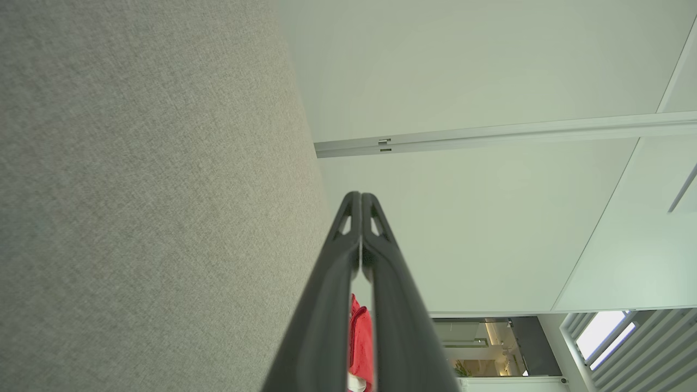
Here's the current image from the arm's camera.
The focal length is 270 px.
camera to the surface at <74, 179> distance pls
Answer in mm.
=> Close to 112 mm.
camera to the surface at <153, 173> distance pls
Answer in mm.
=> Close to 149 mm.
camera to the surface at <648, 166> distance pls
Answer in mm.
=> Close to 751 mm.
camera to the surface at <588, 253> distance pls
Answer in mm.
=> Close to 982 mm.
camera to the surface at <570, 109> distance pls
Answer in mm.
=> Close to 687 mm.
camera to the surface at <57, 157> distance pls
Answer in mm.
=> Close to 106 mm.
